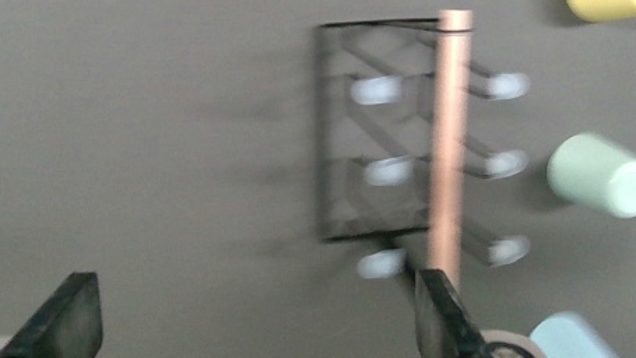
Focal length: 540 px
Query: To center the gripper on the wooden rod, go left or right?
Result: right
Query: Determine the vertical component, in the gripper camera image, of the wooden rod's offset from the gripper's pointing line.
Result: up 0.097 meters
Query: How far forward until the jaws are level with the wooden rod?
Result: 0.227 meters
